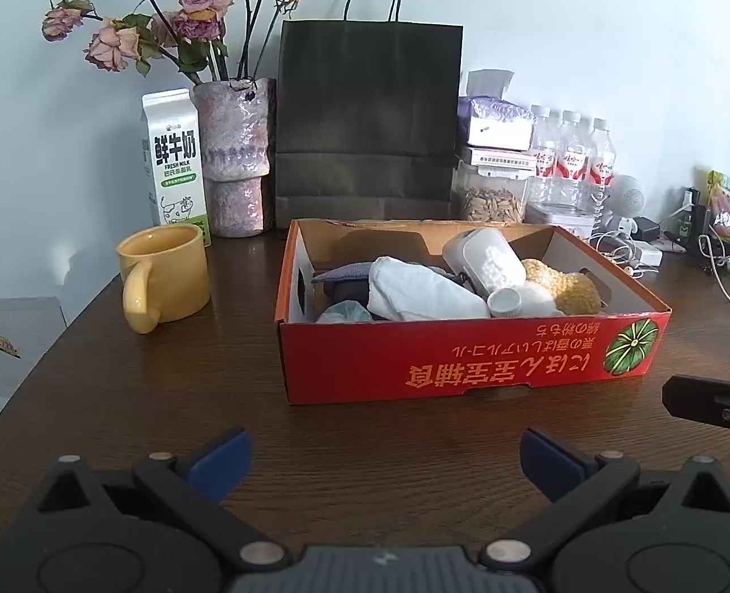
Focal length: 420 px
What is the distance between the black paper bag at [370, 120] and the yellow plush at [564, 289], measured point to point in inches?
13.8
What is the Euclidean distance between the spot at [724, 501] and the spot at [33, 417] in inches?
16.4
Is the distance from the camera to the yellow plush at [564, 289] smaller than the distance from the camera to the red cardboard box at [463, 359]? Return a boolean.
false
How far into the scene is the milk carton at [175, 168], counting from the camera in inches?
20.2
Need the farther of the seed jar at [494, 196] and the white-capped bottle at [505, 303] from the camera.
seed jar
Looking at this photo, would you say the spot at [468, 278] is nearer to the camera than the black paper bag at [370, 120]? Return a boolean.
true
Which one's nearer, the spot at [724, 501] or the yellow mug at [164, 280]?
spot at [724, 501]
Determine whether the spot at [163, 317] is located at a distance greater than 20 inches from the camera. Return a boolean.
false
